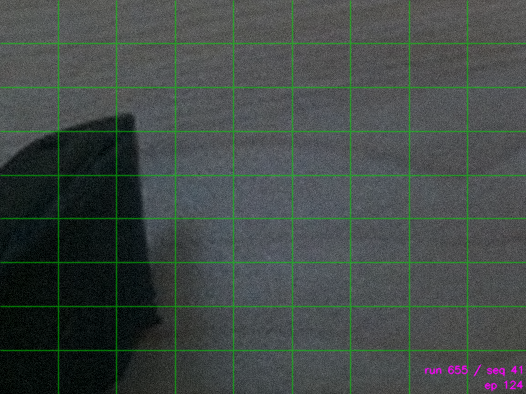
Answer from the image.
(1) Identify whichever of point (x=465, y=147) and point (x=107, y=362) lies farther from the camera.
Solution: point (x=465, y=147)
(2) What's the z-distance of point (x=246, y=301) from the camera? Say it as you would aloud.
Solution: four inches
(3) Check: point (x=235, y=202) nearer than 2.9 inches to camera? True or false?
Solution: false
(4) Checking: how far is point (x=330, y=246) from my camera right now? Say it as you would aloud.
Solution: four inches
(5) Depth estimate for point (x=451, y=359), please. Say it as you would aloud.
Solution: four inches
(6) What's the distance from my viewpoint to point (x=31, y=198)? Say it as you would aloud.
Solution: three inches
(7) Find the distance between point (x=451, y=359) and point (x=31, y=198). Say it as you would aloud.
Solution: two inches
